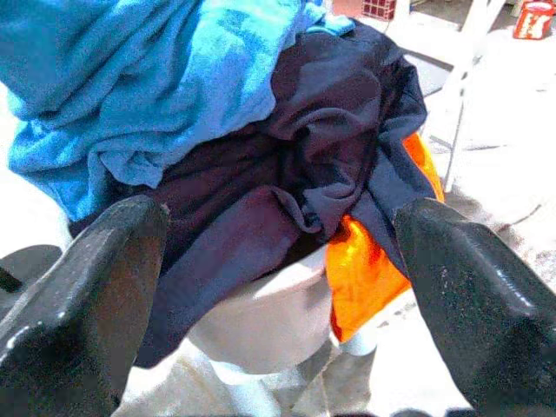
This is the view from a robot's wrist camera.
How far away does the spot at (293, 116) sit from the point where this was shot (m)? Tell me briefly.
In this image, the depth of the spot at (293, 116) is roughly 0.212 m.

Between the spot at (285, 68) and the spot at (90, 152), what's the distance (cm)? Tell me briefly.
The spot at (285, 68) and the spot at (90, 152) sit about 12.7 cm from each other.

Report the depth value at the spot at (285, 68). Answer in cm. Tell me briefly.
From where the picture was taken, the spot at (285, 68) is about 21.0 cm away.

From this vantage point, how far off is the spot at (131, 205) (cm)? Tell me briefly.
In this image, the depth of the spot at (131, 205) is roughly 8.6 cm.

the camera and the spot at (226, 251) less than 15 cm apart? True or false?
false

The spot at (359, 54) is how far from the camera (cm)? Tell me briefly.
The distance between the lens and the spot at (359, 54) is 22.5 cm.

